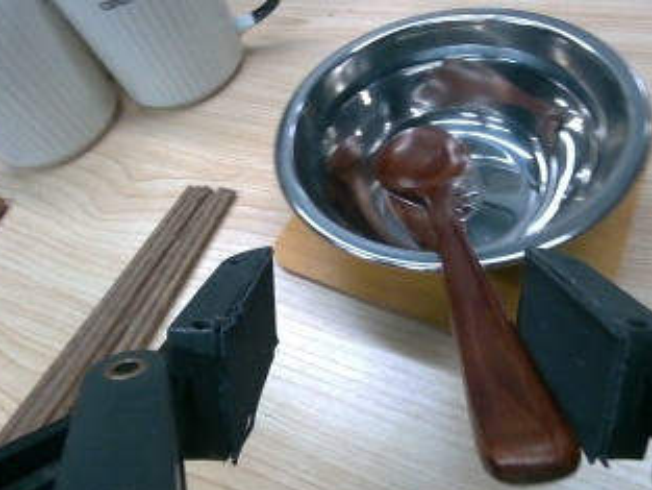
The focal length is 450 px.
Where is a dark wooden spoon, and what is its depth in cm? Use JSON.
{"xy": [411, 157], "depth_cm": 19.7}
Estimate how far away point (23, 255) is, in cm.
24.9
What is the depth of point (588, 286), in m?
0.080
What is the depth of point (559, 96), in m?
0.189
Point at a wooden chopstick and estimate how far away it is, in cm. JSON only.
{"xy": [121, 324], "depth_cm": 20.6}
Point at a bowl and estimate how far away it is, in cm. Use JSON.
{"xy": [503, 76], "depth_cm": 20.4}
